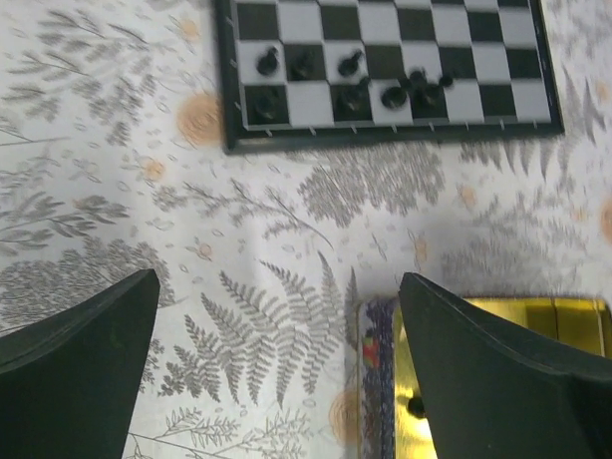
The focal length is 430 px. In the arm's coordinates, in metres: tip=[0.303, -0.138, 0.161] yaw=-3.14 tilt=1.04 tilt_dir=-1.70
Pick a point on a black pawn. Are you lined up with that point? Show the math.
Black pawn: at (268, 62)
Going straight down, the gripper lands at: (236, 286)
Offset right in the picture ≈ 0.017 m
Offset up in the picture ≈ 0.157 m
Picture right, in the arm's axes = (cos(yaw), sin(yaw)) = (cos(-3.14), sin(-3.14)) = (-1.000, -0.002)
Picture up, in the arm's axes = (-sin(yaw), cos(yaw)) = (0.002, -1.000)
Move = offset right × picture right + offset up × picture up = 0.017 × (-1.000, -0.002) + 0.157 × (0.002, -1.000) = (-0.017, -0.157) m
Goal = tip + move = (0.303, -0.138) + (-0.017, -0.157) = (0.286, -0.295) m
Length of the move = √((-0.017)² + (-0.157)²) = 0.158 m
Lined up (within 0.02 m)? 0.158 ≥ 0.02, so no
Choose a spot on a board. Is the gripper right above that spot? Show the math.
Board: at (459, 31)
Going straight down, the gripper lands at: (236, 286)
Offset right in the picture ≈ 0.173 m
Offset up in the picture ≈ 0.205 m
Picture right, in the arm's axes = (cos(yaw), sin(yaw)) = (cos(-3.14), sin(-3.14)) = (-1.000, -0.002)
Picture up, in the arm's axes = (-sin(yaw), cos(yaw)) = (0.002, -1.000)
Move = offset right × picture right + offset up × picture up = 0.173 × (-1.000, -0.002) + 0.205 × (0.002, -1.000) = (-0.173, -0.205) m
Goal = tip + move = (0.303, -0.138) + (-0.173, -0.205) = (0.130, -0.343) m
Length of the move = √((-0.173)² + (-0.205)²) = 0.268 m
Lined up (within 0.02 m)? 0.268 ≥ 0.02, so no
